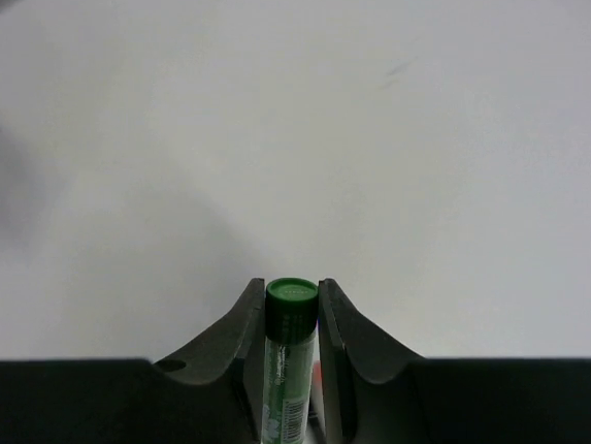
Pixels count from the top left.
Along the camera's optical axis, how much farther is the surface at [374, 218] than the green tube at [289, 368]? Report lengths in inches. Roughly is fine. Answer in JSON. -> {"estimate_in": 8}
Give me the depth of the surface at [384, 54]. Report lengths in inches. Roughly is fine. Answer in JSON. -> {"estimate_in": 15}
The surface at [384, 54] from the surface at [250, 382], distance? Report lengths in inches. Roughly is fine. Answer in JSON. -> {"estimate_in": 15}
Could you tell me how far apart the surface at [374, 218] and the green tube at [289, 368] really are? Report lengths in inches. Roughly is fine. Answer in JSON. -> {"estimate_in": 9}
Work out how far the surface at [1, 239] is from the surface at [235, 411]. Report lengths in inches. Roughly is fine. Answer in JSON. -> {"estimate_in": 16}
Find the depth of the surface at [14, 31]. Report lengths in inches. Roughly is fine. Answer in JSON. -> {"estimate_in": 17}
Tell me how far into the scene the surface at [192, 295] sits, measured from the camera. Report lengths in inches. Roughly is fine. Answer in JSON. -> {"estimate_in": 13}
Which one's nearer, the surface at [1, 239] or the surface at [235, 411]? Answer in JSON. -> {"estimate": "surface at [235, 411]"}
